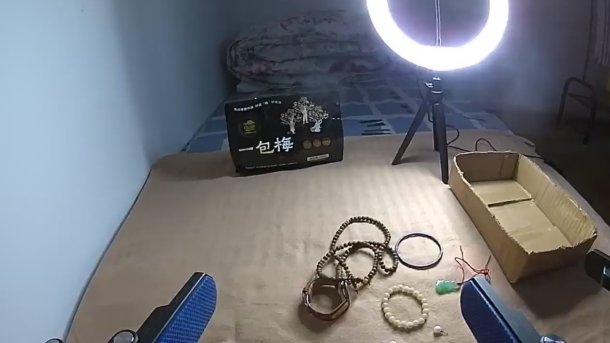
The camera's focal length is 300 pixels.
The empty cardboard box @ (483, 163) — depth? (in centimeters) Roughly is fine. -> 52 centimeters or so.
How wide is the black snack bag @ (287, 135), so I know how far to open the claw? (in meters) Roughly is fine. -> Maybe 0.15 meters.
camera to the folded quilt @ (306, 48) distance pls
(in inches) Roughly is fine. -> It's 44 inches away.
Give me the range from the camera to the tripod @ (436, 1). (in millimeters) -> The tripod @ (436, 1) sits about 408 millimeters away.
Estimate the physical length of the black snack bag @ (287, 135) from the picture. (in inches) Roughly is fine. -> 9 inches or so.
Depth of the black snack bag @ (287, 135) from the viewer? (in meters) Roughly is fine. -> 0.58 meters or so.
